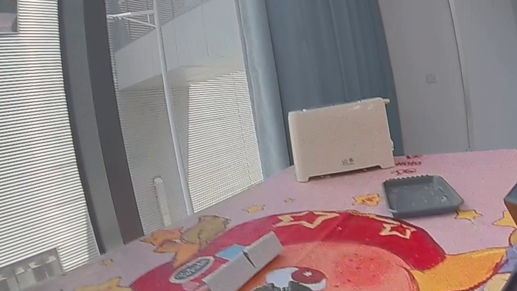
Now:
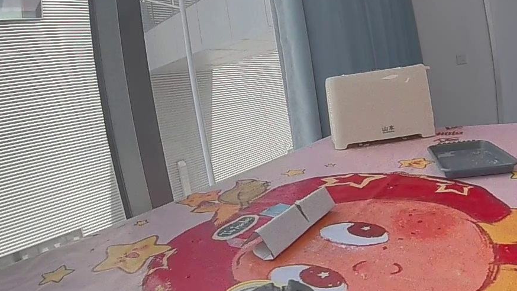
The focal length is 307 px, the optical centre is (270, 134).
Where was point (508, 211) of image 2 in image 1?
[442, 257]
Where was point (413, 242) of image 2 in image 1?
[347, 290]
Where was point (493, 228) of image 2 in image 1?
[424, 276]
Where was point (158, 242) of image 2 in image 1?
[121, 284]
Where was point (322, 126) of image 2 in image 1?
[289, 153]
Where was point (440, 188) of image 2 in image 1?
[385, 230]
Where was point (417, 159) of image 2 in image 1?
[371, 196]
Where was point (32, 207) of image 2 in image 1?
[5, 238]
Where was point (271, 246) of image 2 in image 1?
out of view
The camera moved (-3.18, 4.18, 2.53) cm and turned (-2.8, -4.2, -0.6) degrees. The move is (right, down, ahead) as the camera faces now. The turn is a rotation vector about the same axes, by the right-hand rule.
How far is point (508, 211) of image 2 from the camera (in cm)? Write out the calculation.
Match in image 1: (442, 257)
Lens distortion: too large to triangulate
Depth ≈ 24.4 cm
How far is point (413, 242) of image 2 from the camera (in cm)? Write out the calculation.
Match in image 1: (347, 290)
Lens distortion: too large to triangulate
Depth ≈ 23.8 cm
